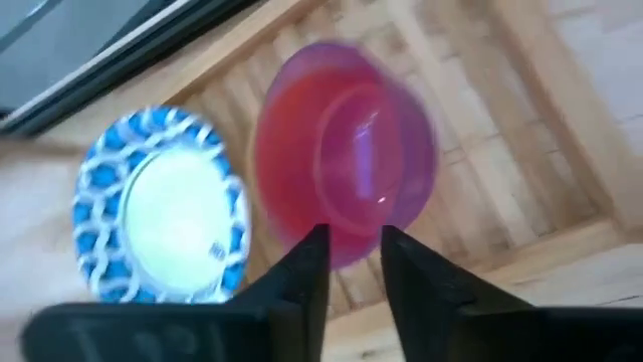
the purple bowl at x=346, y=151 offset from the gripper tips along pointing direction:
109 millimetres.
